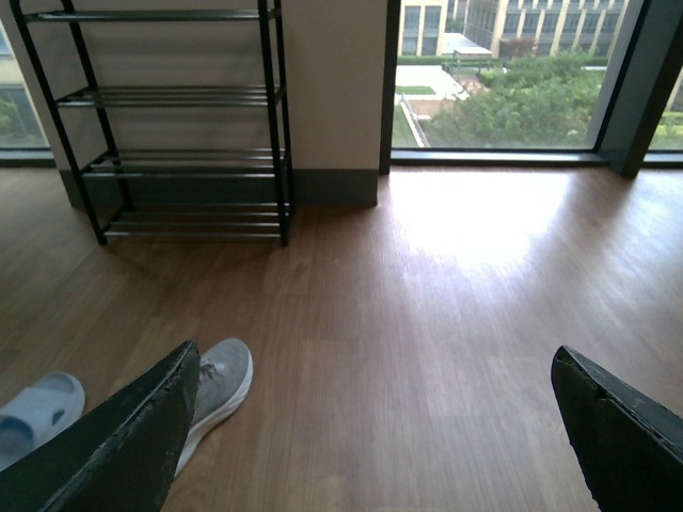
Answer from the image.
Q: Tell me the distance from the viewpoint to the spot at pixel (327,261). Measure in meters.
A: 1.013 m
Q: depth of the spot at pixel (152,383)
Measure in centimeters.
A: 8.0 cm
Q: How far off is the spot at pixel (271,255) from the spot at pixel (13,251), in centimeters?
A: 64.7 cm
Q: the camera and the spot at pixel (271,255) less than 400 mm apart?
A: no
